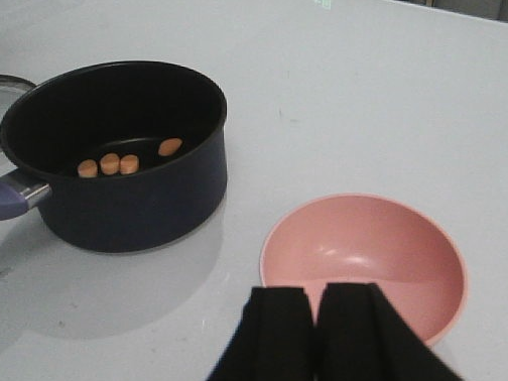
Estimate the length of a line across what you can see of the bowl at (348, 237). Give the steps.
Physical size ≈ 13.4 cm
Edge pixels: (267, 237), (467, 285)
Size in pixels = √((467 − 267)² + (285 − 237)²) = 206 px
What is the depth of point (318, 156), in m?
0.506
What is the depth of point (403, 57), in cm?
67.9
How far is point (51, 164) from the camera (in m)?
0.440
